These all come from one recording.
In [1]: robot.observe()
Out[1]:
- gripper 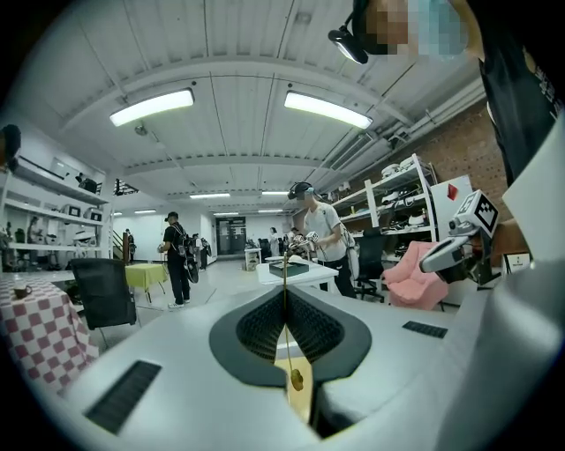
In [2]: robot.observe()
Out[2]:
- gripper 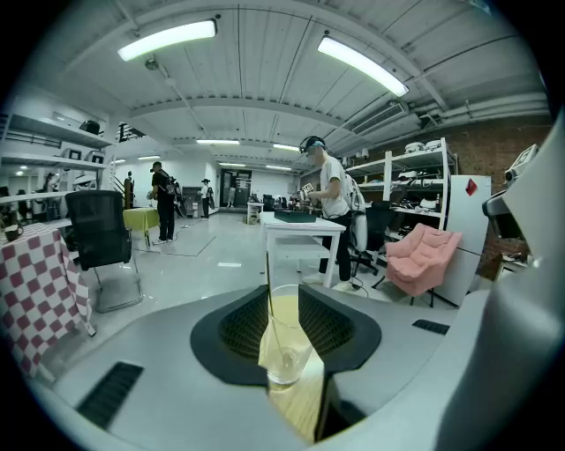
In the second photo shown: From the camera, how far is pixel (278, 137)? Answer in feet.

13

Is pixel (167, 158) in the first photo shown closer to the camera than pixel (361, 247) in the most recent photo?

no

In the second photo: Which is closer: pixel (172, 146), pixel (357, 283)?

pixel (357, 283)

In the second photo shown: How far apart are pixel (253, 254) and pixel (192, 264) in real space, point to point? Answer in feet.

3

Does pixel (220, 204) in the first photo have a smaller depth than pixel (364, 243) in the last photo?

no

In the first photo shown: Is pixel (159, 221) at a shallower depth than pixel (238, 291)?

no

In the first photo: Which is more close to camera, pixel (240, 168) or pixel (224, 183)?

pixel (240, 168)

